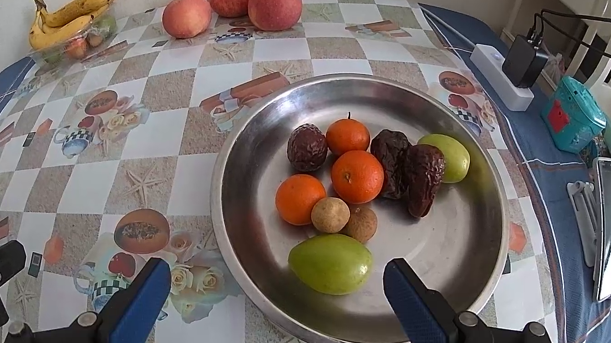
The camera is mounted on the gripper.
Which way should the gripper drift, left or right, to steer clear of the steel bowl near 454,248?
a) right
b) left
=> b)
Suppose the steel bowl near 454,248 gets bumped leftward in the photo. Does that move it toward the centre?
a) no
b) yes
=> b)
